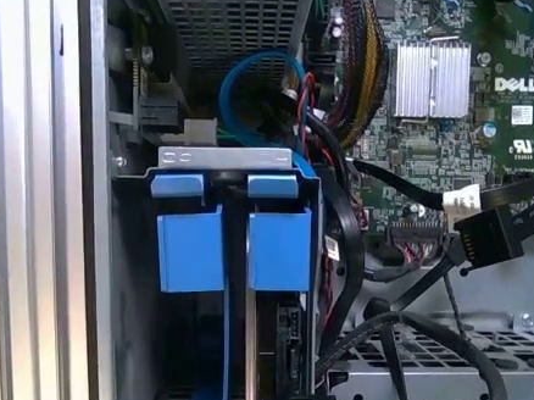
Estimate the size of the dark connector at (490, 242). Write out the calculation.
Actual size ≈ 1.4 cm
Edges: (480, 212), (497, 263)
Size in pixels = √((497 − 480)² + (263 − 212)²) = 54 px
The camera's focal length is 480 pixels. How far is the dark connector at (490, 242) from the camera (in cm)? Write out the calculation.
Depth = focal length × actual size ÷ size in pixels = 480 × 1.4 ÷ 54 = 12.4 cm
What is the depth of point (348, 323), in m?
0.308
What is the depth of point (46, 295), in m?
0.318
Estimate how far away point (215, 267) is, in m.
0.162
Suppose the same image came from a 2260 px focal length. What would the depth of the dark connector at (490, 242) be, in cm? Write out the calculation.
Depth = focal length × actual size ÷ size in pixels = 2260 × 1.4 ÷ 54 = 58.6 cm
